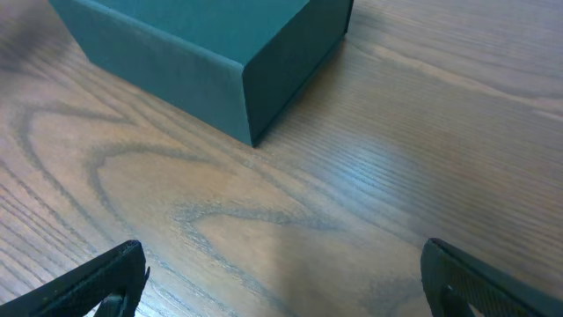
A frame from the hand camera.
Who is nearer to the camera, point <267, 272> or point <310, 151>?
Point <267, 272>
